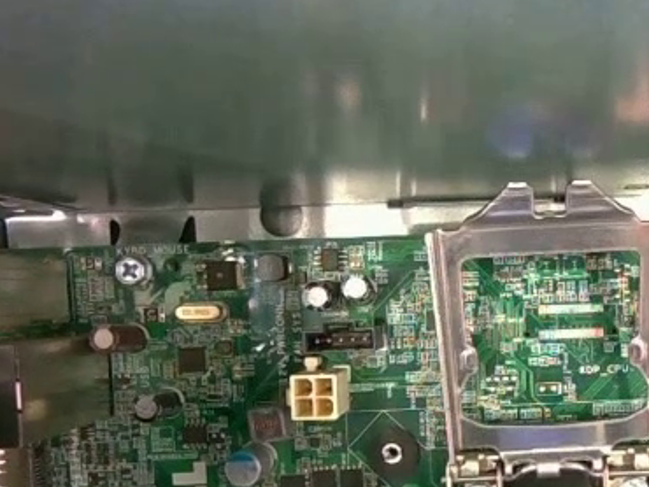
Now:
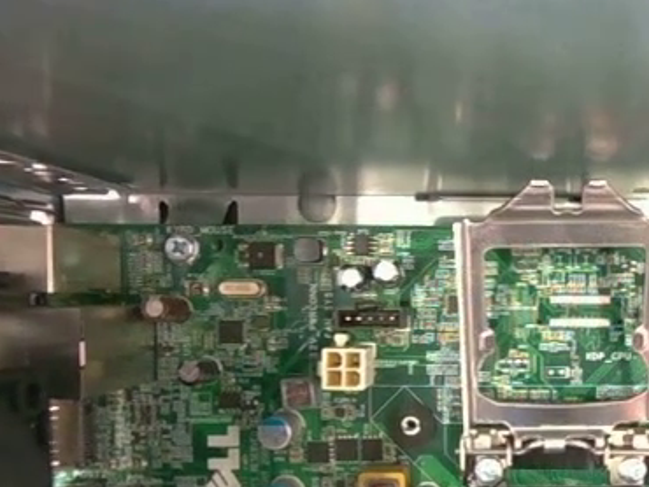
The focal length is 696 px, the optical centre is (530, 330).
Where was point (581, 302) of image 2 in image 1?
[572, 311]
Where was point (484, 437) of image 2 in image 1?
[472, 462]
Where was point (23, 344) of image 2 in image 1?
out of view
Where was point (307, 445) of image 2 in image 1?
[281, 479]
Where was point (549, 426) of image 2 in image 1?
[542, 448]
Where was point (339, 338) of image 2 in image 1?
[309, 362]
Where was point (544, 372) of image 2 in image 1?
[535, 389]
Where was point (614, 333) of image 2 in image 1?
[609, 344]
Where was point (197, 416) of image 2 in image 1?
[159, 452]
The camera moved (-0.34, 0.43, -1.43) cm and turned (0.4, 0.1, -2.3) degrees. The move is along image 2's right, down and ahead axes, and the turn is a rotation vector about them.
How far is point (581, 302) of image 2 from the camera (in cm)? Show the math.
Match in image 1: (572, 311)
Lens distortion: small
With the camera's turn undone = (572, 311) rotated by (-0.4, -0.1, 2.3) degrees = (571, 318)
Shift in y = 318 - 302 = 16 px
Pixels from centre = 318 - 330 = -12 px
Depth = (focal length · move down - pixels from centre · move ahead) / shift = (696 · 0.43 - (-12) · (-1.43)) / 16 = (299.28 - 17.16) / 16 = 282.12 / 16 = 17.6 cm
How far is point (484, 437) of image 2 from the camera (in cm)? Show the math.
Match in image 1: (472, 462)
Lens distortion: small
With the camera's turn undone = (472, 462) rotated by (-0.4, -0.1, 2.3) degrees = (465, 465)
Shift in y = 465 - 437 = 28 px
Pixels from centre = 465 - 330 = 135 px
Depth = (focal length · move down - pixels from centre · move ahead) / shift = (696 · 0.43 - 135 · (-1.43)) / 28 = (299.28 - (-193.05)) / 28 = 492.33 / 28 = 17.6 cm
